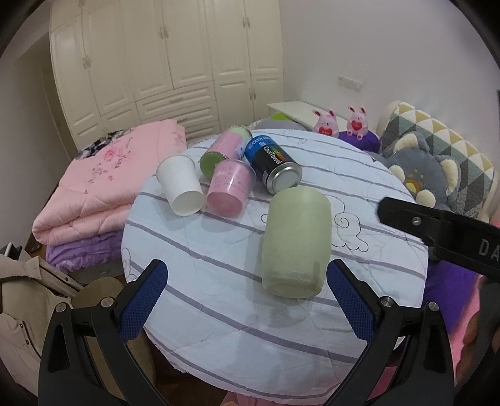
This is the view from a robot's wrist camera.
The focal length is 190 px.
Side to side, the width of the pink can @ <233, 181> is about 5.7 cm.
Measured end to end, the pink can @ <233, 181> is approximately 8.7 cm.
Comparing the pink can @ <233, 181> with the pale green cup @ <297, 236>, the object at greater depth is the pink can.
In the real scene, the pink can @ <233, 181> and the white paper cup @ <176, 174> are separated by 9.3 cm, point to point.
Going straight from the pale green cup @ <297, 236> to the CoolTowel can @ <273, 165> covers 14.1 cm.
